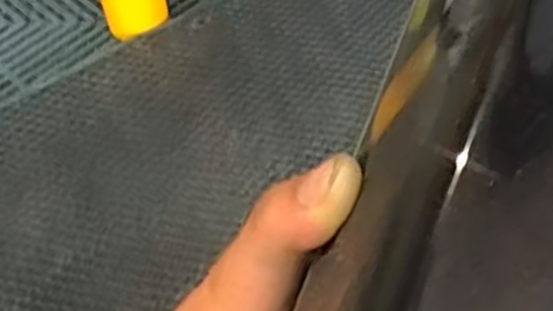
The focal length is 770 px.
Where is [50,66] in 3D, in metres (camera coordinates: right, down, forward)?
(-0.227, -0.090, 0.785)

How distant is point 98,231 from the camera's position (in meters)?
0.679

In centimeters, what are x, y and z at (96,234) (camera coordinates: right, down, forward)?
(-15.4, 6.7, 67.8)

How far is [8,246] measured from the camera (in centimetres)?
66.1

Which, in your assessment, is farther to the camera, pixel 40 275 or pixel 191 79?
pixel 191 79

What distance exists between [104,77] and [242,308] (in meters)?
0.555

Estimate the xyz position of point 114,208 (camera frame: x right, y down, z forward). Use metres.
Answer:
(-0.142, 0.046, 0.690)

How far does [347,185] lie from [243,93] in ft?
1.824

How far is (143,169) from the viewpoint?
2.319ft

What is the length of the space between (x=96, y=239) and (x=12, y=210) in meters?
0.075

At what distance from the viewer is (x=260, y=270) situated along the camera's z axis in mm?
228

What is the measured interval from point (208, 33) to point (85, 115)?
0.154m

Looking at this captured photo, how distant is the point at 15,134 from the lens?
0.727 meters

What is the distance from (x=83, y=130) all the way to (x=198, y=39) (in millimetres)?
153

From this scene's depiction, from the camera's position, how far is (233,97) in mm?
748

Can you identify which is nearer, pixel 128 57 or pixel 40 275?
pixel 40 275

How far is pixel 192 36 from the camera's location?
0.786 metres

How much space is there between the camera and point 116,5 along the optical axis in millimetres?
756

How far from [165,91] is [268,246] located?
0.540m

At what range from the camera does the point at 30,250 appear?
0.658m
